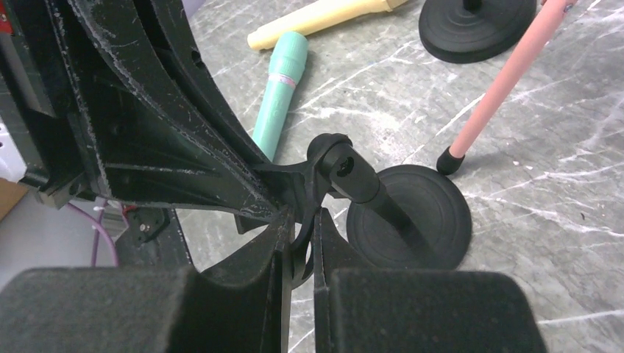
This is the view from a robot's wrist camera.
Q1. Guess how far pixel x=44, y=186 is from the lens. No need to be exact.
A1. Approximately 13 cm

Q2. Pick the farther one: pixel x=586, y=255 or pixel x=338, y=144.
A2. Pixel x=586, y=255

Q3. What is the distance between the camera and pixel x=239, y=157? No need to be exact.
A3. Approximately 15 cm

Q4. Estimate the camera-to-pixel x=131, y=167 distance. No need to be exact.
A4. Approximately 14 cm

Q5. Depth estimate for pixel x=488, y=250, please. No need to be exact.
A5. Approximately 27 cm

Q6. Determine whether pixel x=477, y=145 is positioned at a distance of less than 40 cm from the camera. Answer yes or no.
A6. Yes

